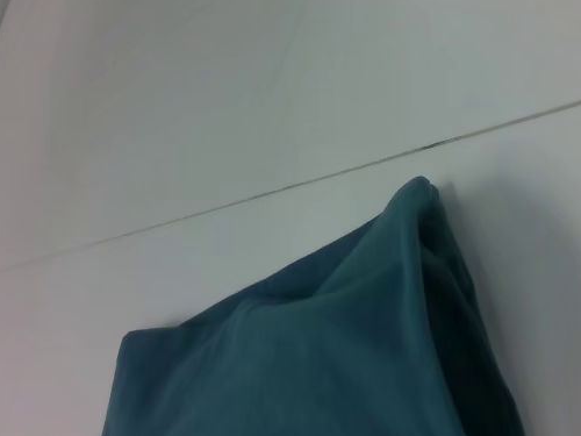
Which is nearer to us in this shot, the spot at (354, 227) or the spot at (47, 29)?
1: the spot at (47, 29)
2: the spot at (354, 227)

2

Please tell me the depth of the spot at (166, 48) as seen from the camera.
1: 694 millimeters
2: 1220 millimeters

1

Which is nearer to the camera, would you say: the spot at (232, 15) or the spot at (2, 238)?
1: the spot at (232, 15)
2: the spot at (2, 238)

1

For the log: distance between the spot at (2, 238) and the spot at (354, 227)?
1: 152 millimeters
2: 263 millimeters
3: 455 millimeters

3

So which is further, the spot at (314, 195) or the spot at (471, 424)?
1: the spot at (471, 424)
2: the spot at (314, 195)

2

